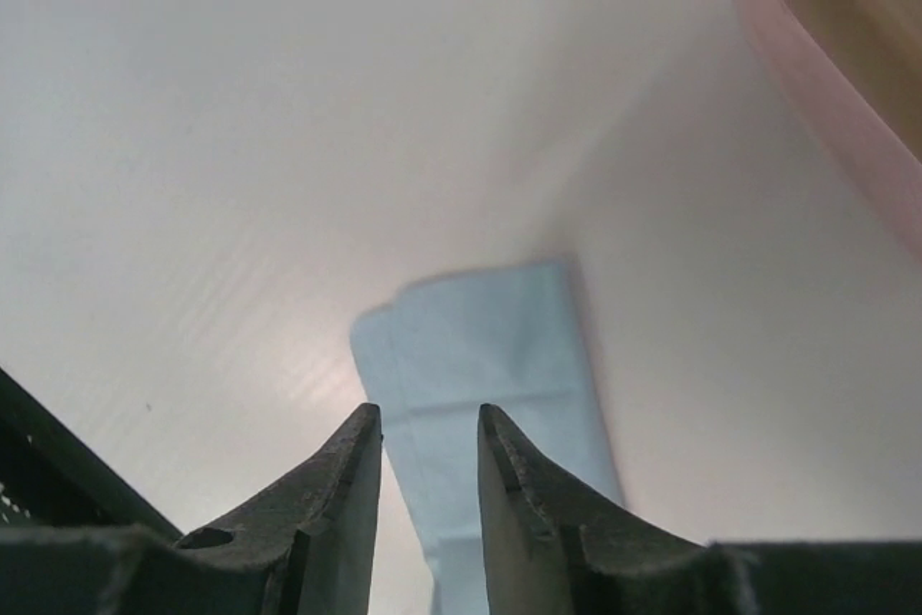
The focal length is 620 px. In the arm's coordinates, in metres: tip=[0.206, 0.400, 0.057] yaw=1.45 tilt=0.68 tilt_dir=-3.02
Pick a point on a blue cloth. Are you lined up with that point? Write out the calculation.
Blue cloth: at (473, 340)
Spot straight below the gripper: (457, 362)
Error right in the image ≈ 0.004 m
Error up in the image ≈ 0.008 m
Image right, in the arm's axes = (cos(yaw), sin(yaw)) = (cos(1.45), sin(1.45)) = (0.121, 0.993)
Image up, in the arm's axes = (-sin(yaw), cos(yaw)) = (-0.993, 0.121)
Move = error right × image right + error up × image up = 0.004 × (0.121, 0.993) + 0.008 × (-0.993, 0.121) = (-0.007, 0.005) m
Target = tip + move = (0.206, 0.400) + (-0.007, 0.005) = (0.199, 0.405) m
Distance to move = √((-0.007)² + 0.005²) = 0.009 m
Lined up (within 0.02 m)? 0.009 < 0.02, so yes
